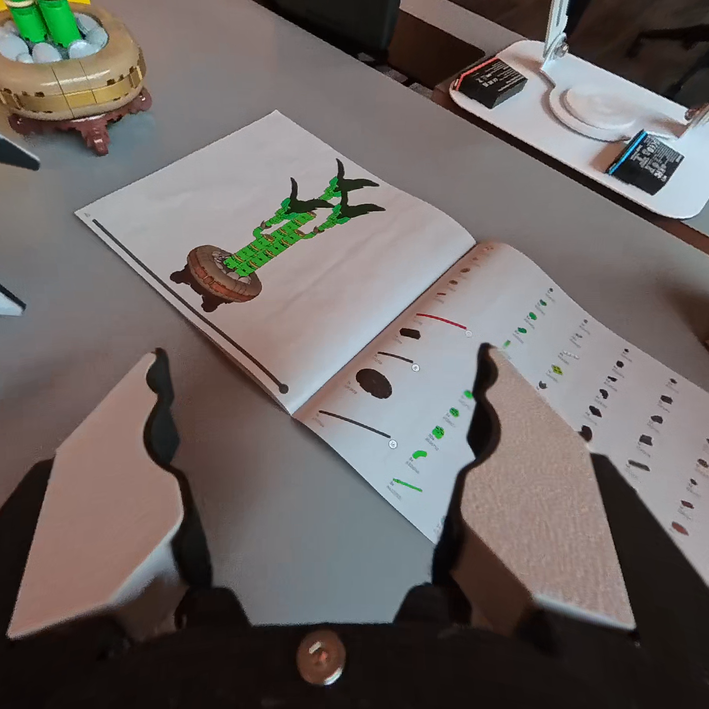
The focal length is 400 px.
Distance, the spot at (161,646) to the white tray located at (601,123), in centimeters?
roughly 45.1cm
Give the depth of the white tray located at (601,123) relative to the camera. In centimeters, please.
Looks like 36.3cm.
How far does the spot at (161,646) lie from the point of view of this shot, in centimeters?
Its depth is about 4.8cm.
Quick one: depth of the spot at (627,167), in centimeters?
That's 33.0cm.
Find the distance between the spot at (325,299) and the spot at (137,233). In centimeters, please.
approx 12.7cm
